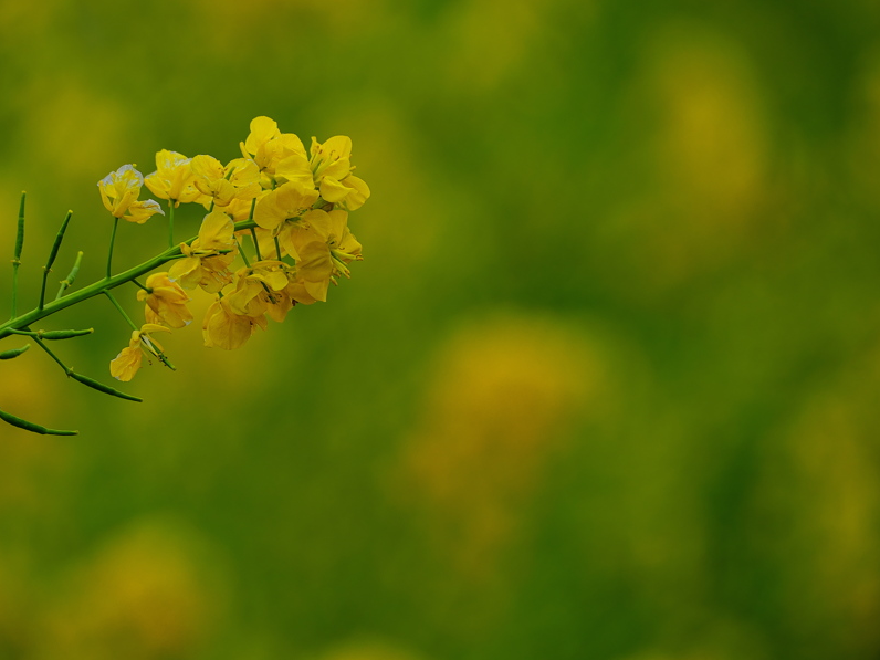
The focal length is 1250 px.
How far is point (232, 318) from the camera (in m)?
0.243
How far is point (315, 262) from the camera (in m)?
0.235
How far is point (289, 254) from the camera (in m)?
0.241
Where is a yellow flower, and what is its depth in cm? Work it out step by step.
Position in the image: (324, 250)
Endpoints: (315, 299), (334, 210)
Span in pixels = √((334 - 315)² + (299 - 210)²) = 91 px
Real span ≈ 1.7 cm
Depth = focal length · real span / span in pixels = 1250 · 1.7 / 91 = 23.4 cm
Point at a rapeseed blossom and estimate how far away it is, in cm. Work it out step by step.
Position in the image: (245, 234)
Endpoints: (112, 362), (349, 163)
Span in pixels = √((349 - 112)² + (362 - 163)²) = 309 px
Real span ≈ 5.8 cm
Depth = focal length · real span / span in pixels = 1250 · 5.8 / 309 = 23.5 cm
